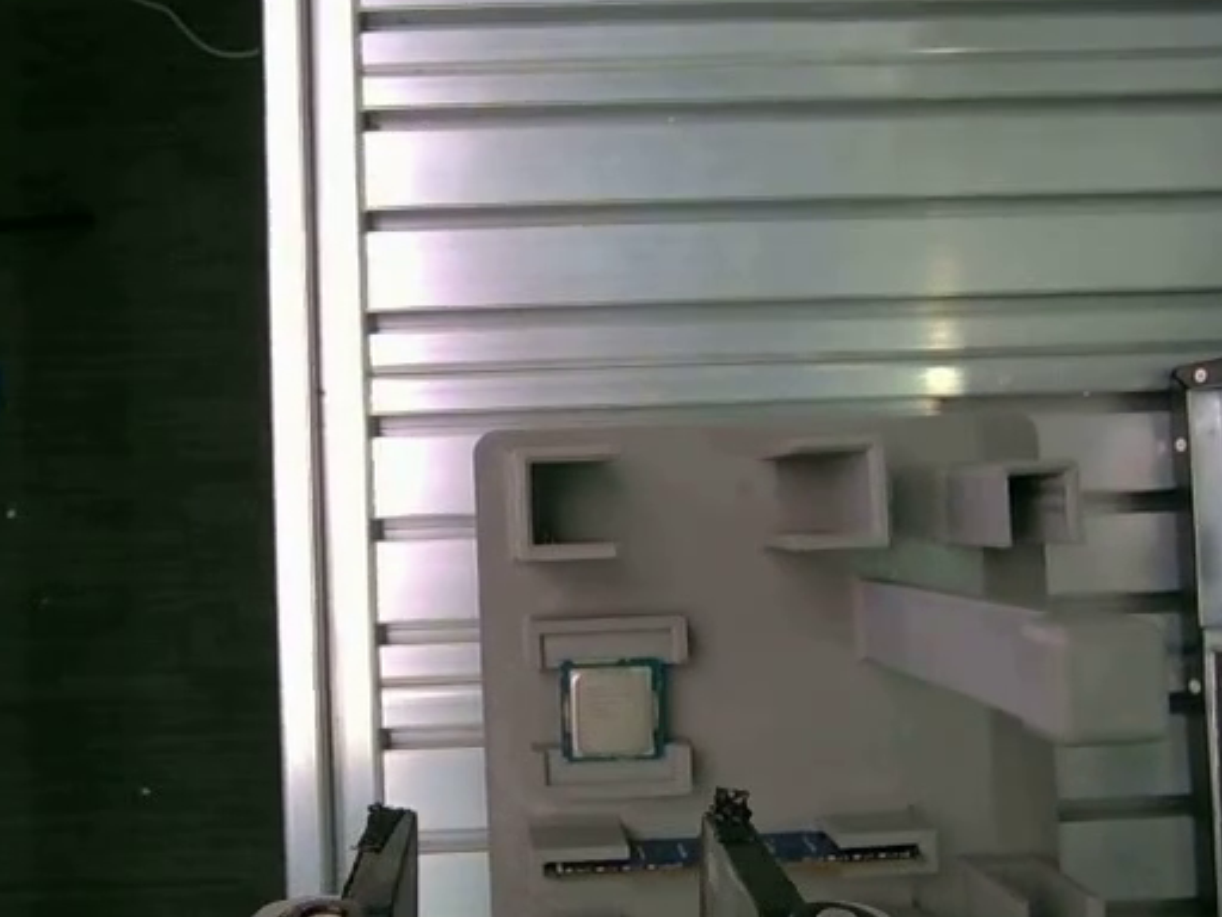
Quick check: width of the cpu near x=614, y=712, in mm? Answer in JSON. Answer: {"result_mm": 38}
What's the camera's distance to the cpu near x=614, y=712, in mm? Answer in JSON. Answer: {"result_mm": 343}
